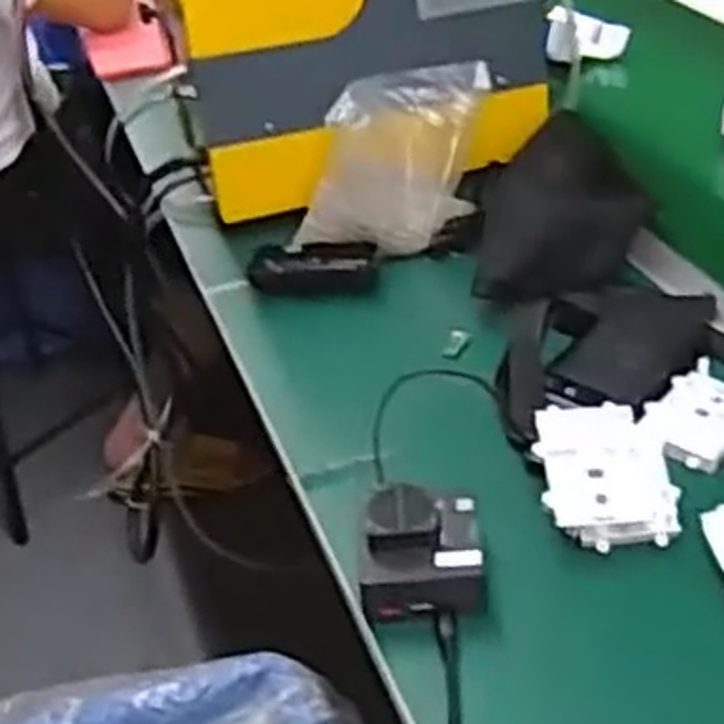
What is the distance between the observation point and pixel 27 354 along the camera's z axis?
6.871 feet

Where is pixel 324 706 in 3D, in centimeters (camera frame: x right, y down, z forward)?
(-2.4, 23.6, 79.9)

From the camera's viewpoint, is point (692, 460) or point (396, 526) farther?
point (692, 460)

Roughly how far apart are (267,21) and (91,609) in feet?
3.12

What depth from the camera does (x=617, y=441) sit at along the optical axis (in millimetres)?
700

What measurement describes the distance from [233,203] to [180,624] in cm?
79.9

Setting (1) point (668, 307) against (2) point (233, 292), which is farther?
(2) point (233, 292)

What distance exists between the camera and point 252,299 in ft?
3.15

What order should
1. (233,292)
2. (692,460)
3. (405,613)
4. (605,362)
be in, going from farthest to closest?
1. (233,292)
2. (605,362)
3. (692,460)
4. (405,613)

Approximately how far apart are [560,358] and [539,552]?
0.522 feet

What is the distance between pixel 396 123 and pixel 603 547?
1.477 feet

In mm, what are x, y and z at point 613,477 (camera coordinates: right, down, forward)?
(154, 70, 683)

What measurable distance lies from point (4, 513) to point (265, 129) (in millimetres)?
1019

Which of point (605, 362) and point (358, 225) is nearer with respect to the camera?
point (605, 362)

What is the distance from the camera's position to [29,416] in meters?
2.10

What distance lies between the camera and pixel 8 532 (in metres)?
1.78

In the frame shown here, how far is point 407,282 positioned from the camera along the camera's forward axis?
3.121ft

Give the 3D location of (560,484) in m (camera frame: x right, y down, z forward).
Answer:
(0.121, 0.074, 0.678)

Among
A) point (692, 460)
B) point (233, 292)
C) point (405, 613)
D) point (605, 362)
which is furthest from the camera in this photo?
point (233, 292)

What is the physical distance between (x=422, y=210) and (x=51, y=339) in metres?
1.29

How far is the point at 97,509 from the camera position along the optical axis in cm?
174.4

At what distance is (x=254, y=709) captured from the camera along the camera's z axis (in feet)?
2.68

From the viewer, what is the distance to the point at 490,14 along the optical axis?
3.283 feet
